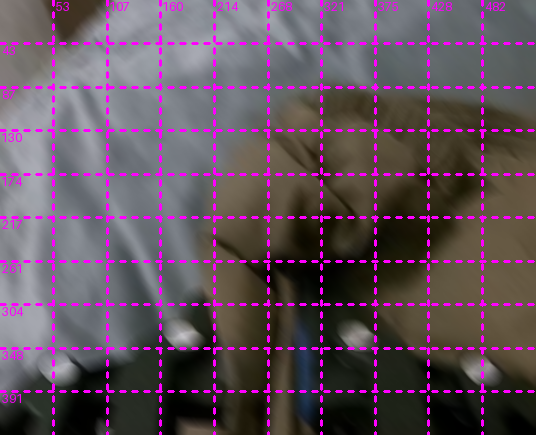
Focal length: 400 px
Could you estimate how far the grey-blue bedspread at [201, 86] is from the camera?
17.7 in.
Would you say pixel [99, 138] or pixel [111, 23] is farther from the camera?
Pixel [111, 23].
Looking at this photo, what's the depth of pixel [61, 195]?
14.3 in.
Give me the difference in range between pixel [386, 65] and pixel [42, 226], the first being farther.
3.9 in.
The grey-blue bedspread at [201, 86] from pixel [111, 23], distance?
16.4 in.
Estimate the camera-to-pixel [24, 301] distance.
11.6 in.
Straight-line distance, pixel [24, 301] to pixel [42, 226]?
3.1 in.
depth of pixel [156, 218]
12.9 in.
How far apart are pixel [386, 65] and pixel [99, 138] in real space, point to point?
13.5 in.
